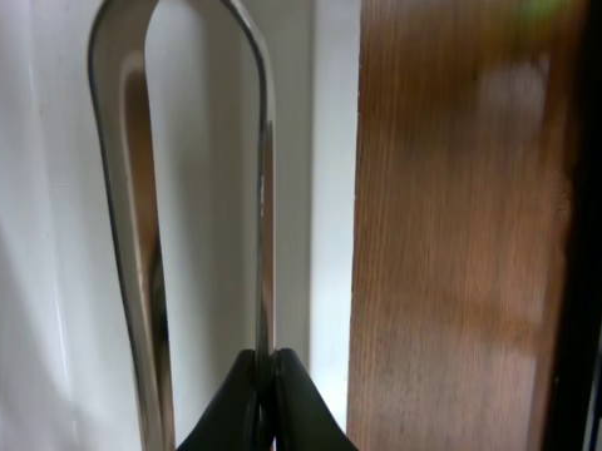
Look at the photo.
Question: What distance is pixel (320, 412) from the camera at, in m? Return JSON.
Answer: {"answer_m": 0.064}

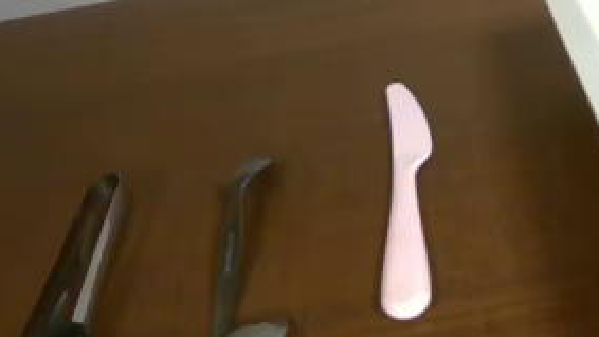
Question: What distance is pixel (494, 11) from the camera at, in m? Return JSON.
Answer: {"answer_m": 0.464}

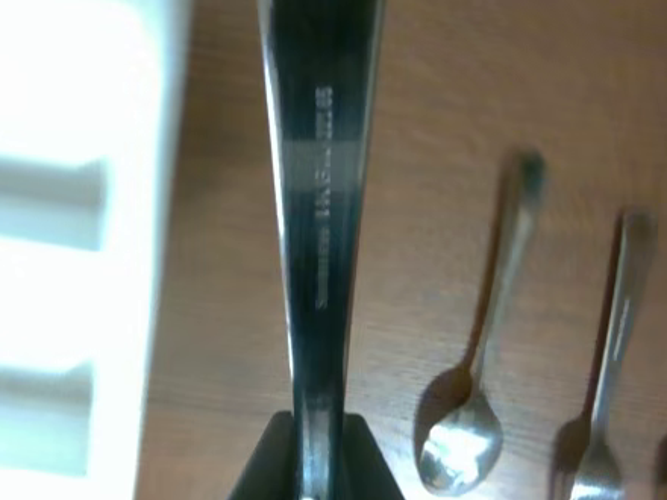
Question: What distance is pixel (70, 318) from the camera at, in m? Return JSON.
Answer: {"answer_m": 0.246}

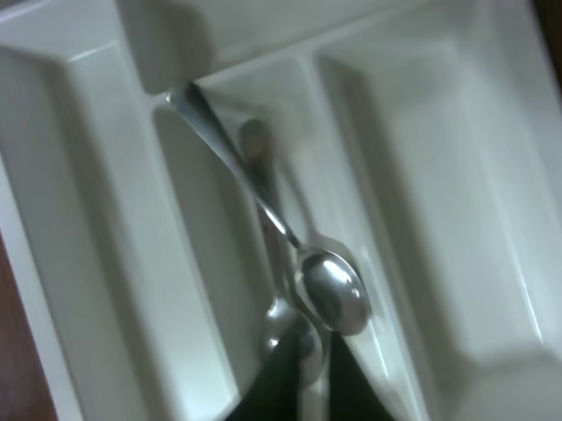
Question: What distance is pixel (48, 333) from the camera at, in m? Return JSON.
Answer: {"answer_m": 0.246}

